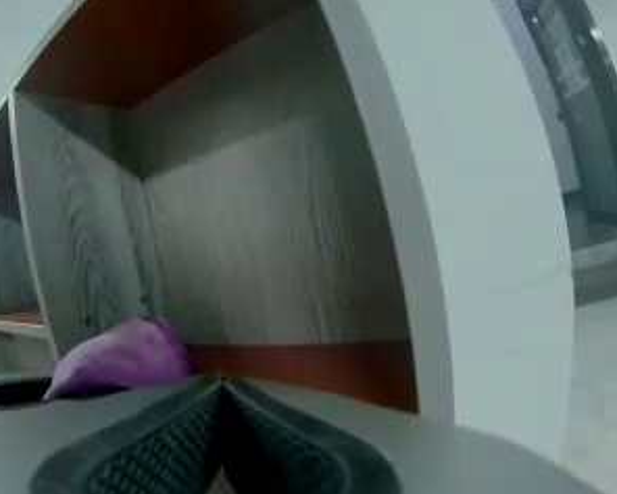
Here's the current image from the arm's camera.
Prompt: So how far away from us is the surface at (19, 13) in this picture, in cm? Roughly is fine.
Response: 36 cm

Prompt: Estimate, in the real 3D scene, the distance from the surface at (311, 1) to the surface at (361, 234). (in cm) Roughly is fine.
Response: 19 cm

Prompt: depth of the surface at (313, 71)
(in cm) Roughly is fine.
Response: 23 cm

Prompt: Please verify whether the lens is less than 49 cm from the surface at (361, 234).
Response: yes

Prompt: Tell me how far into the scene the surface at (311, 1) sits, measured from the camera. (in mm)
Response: 211 mm

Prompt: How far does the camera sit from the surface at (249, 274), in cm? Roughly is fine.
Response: 28 cm

